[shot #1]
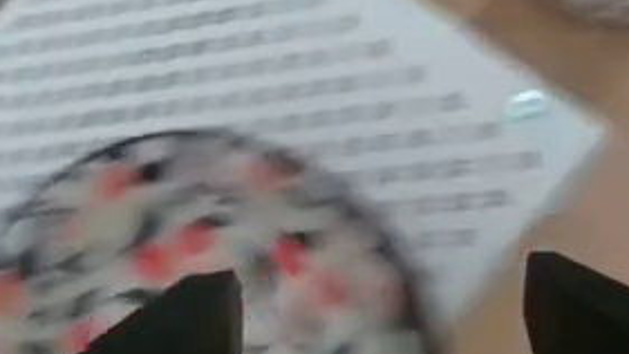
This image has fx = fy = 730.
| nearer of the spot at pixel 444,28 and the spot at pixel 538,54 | the spot at pixel 444,28 |
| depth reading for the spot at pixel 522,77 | 236 mm |
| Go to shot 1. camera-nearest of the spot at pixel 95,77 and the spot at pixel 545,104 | the spot at pixel 545,104 |
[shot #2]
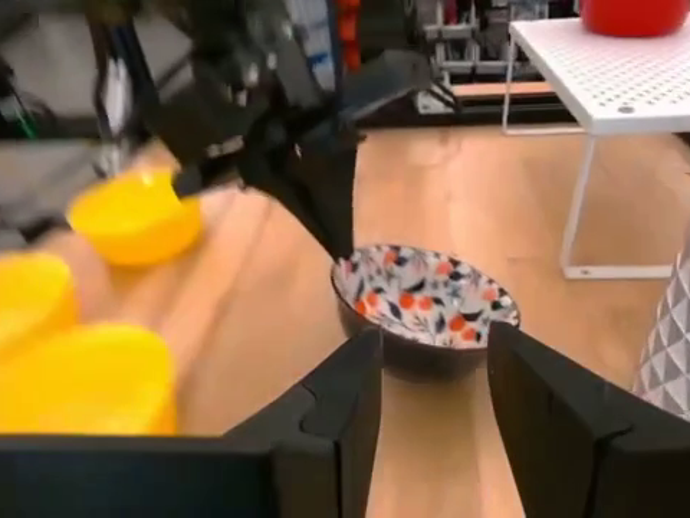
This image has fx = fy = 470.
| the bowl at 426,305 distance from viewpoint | 319 mm |
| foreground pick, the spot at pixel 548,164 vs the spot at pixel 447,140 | the spot at pixel 548,164 |
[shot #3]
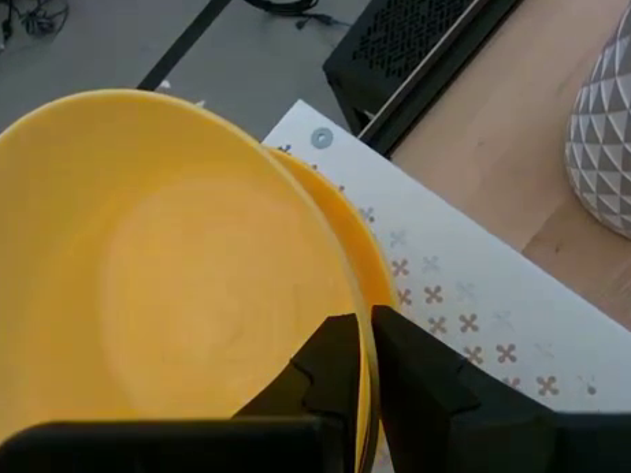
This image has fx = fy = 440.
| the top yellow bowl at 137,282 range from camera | 136 mm |
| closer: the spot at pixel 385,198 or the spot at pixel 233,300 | the spot at pixel 233,300 |
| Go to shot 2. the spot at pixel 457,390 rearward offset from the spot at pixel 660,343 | 73 mm |
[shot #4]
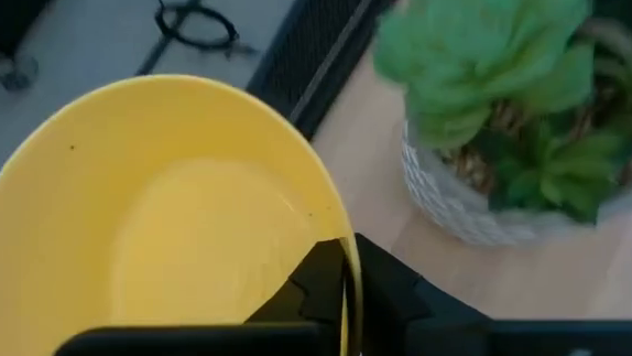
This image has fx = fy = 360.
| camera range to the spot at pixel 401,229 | 301 mm |
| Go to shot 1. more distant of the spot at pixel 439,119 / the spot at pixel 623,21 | the spot at pixel 623,21 |
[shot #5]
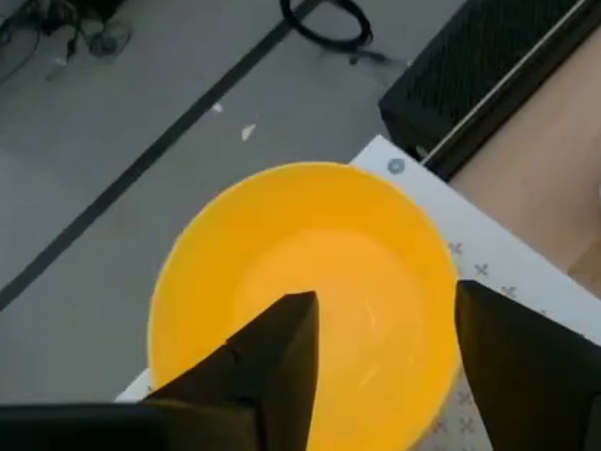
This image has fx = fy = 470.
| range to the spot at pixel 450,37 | 750 mm |
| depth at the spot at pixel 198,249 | 199 mm |
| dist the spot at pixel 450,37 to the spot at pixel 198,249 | 699 mm |
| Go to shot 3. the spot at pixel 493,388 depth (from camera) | 65 mm |
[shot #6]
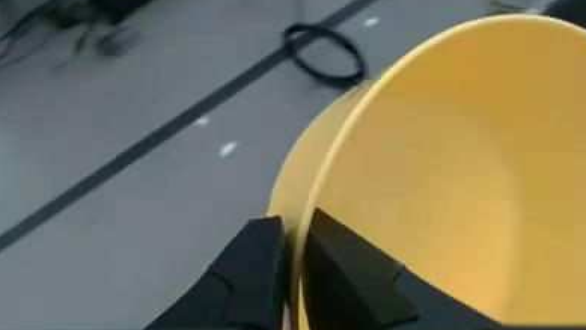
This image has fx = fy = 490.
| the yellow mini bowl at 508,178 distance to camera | 170 mm |
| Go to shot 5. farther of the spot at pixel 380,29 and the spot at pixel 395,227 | the spot at pixel 380,29 |
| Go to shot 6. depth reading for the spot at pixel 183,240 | 1455 mm |
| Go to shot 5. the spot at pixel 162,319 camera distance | 188 mm |
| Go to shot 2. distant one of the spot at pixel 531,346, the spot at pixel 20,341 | the spot at pixel 20,341 |
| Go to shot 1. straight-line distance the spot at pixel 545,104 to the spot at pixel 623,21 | 152 mm |
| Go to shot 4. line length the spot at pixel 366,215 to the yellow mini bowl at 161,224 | 203 mm |
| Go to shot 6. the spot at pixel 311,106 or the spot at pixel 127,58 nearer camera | the spot at pixel 311,106 |
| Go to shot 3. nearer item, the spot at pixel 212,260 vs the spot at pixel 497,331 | the spot at pixel 212,260 |
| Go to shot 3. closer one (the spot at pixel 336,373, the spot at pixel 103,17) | the spot at pixel 336,373 |
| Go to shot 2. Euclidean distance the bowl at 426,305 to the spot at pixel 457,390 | 60 mm |
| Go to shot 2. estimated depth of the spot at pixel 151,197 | 503 mm |
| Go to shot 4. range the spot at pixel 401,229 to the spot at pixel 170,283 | 211 mm |
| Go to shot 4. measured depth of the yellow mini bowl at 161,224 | 135 mm |
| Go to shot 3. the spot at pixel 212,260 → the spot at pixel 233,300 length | 13 mm |
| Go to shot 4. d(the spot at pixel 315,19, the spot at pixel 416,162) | 230 mm |
